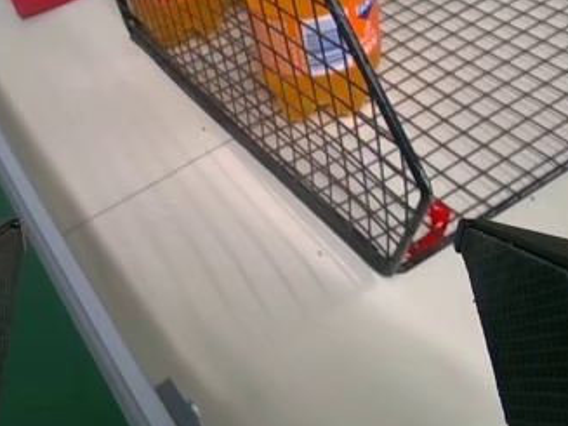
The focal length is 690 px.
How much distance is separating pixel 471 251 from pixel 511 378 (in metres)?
0.020

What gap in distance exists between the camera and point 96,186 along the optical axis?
0.343 metres

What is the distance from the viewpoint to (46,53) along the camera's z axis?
1.422 feet

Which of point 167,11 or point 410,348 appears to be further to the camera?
point 167,11

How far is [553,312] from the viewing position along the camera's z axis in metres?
0.085

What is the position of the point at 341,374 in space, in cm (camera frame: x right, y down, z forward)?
(2.0, 5.9, 25.8)

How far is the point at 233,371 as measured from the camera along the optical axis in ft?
0.866

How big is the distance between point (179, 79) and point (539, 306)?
326 millimetres

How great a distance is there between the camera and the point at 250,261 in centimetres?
29.8

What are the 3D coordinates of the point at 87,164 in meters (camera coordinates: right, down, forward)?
(-0.104, -0.026, 0.355)

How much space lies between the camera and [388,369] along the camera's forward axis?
25.7 centimetres

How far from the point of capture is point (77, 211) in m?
0.333

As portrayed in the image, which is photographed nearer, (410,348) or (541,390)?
(541,390)

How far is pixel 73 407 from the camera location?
0.576 feet

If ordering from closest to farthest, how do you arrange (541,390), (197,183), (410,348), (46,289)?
1. (541,390)
2. (46,289)
3. (410,348)
4. (197,183)

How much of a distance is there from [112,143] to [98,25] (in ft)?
0.415

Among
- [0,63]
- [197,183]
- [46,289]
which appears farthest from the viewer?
[0,63]

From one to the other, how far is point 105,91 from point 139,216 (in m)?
0.108

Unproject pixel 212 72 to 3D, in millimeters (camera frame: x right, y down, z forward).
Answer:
(-41, -81, 393)

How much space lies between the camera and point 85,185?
34.5cm

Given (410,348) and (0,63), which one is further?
(0,63)

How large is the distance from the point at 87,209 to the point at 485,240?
262 mm

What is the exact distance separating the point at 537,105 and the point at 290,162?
117mm
